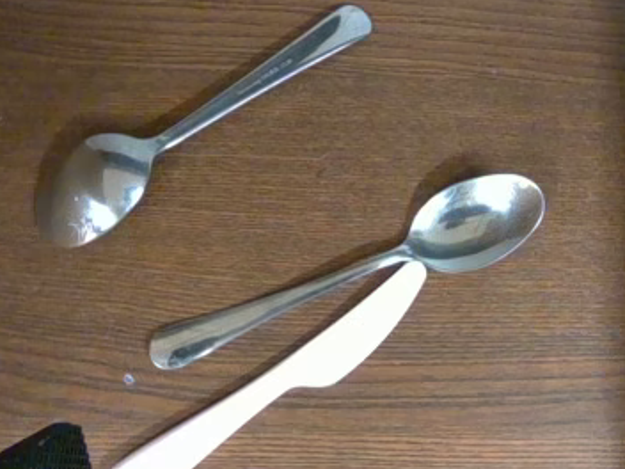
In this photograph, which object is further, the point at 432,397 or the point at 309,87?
the point at 309,87

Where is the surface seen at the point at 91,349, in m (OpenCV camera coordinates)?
(-0.101, 0.053, 0.274)

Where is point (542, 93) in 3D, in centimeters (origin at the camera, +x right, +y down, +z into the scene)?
(11.7, -7.2, 28.4)

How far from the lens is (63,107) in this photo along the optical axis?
291 millimetres

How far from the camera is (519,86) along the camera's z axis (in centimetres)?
28.5

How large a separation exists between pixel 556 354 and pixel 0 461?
0.25 meters

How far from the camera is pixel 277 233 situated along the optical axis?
27.8cm

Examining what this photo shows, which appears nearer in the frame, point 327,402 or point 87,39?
point 327,402

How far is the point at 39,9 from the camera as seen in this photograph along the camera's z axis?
29.8 centimetres

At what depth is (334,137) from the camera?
0.28m

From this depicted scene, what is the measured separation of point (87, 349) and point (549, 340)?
0.22 metres

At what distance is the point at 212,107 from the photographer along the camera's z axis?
286 millimetres

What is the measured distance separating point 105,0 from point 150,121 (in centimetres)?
6.6

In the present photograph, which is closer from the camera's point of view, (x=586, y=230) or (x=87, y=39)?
(x=586, y=230)

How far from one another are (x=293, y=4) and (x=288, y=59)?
0.099ft

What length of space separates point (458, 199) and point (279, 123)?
95 mm

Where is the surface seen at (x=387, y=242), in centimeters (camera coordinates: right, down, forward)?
(3.7, 0.4, 27.6)

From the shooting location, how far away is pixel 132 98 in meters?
0.29

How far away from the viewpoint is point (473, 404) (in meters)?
0.26

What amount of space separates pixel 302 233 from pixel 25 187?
133 mm

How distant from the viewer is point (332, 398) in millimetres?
267
